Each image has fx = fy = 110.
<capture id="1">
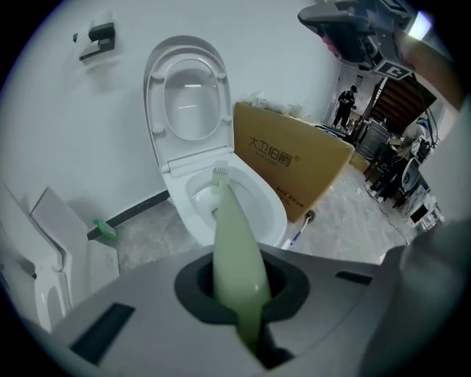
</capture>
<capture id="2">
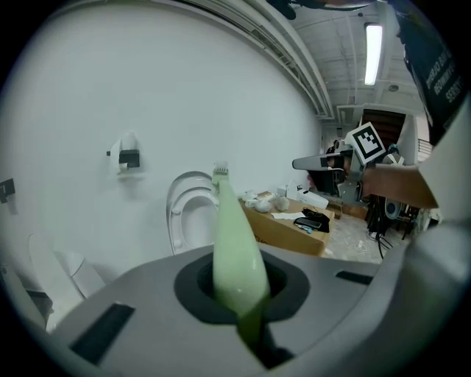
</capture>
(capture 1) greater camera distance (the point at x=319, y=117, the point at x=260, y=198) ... the point at x=319, y=117
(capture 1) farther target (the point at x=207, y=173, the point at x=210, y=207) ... the point at x=210, y=207
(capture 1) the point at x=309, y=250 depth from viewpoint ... 0.604 m
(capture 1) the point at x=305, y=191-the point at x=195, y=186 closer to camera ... the point at x=195, y=186
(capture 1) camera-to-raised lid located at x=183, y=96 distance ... 0.349 m
